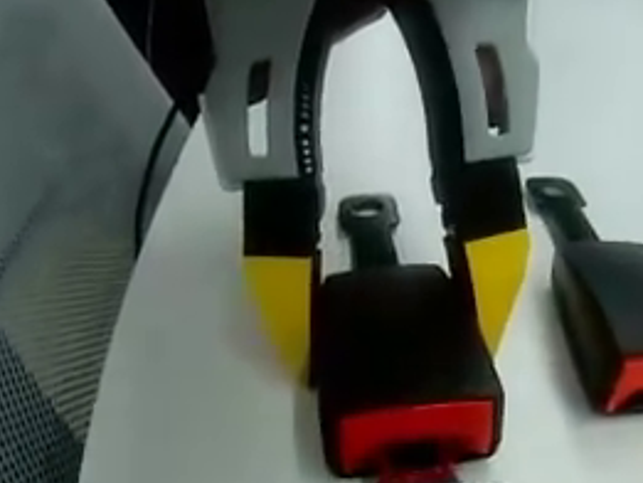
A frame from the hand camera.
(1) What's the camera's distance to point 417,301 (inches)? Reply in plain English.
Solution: Close to 6.5 in.
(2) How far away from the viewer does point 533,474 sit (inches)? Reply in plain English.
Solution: Around 5.5 in.
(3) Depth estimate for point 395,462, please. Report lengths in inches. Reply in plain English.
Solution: It's roughly 5.3 in from the lens.
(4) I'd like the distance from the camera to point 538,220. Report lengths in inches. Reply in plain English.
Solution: Around 9.5 in.
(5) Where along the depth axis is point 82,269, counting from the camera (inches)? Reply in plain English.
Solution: Looks like 9.6 in.
